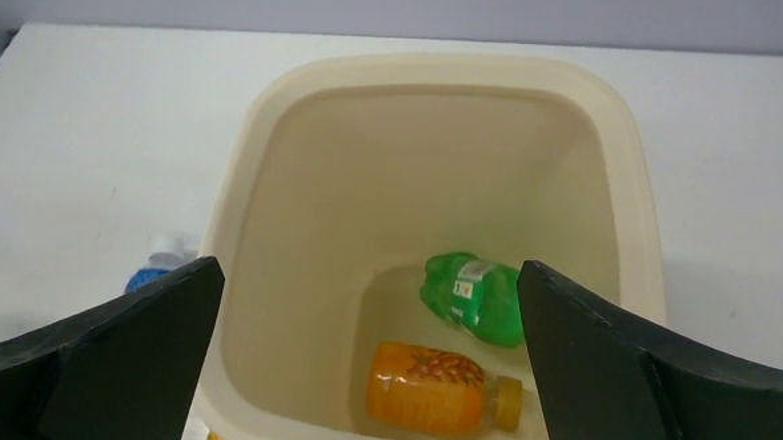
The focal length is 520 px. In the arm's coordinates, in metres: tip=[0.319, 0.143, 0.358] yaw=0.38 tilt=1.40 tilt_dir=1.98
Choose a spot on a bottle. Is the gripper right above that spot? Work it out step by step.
Bottle: pixel (430, 391)
Spot straight below the gripper: (438, 408)
Offset right in the picture ≈ -0.004 m
Offset up in the picture ≈ 0.010 m
Picture right, in the arm's axes = (cos(yaw), sin(yaw)) = (cos(0.38), sin(0.38)) = (0.929, 0.371)
Picture up, in the arm's axes = (-sin(yaw), cos(yaw)) = (-0.371, 0.929)
Move = offset right × picture right + offset up × picture up = -0.004 × (0.929, 0.371) + 0.010 × (-0.371, 0.929) = (-0.007, 0.008) m
Target = tip + move = (0.319, 0.143) + (-0.007, 0.008) = (0.312, 0.151) m
Length of the move = √((-0.007)² + 0.008²) = 0.011 m
Lined up (within 0.02 m)? 0.011 < 0.02, so yes
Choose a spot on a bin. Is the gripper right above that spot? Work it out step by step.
Bin: pixel (377, 164)
Spot straight below the gripper: (438, 408)
Offset right in the picture ≈ -0.028 m
Offset up in the picture ≈ 0.141 m
Picture right, in the arm's axes = (cos(yaw), sin(yaw)) = (cos(0.38), sin(0.38)) = (0.929, 0.371)
Picture up, in the arm's axes = (-sin(yaw), cos(yaw)) = (-0.371, 0.929)
Move = offset right × picture right + offset up × picture up = -0.028 × (0.929, 0.371) + 0.141 × (-0.371, 0.929) = (-0.078, 0.121) m
Target = tip + move = (0.319, 0.143) + (-0.078, 0.121) = (0.241, 0.264) m
Length of the move = √((-0.078)² + 0.121²) = 0.144 m
Lined up (within 0.02 m)? 0.144 ≥ 0.02, so no
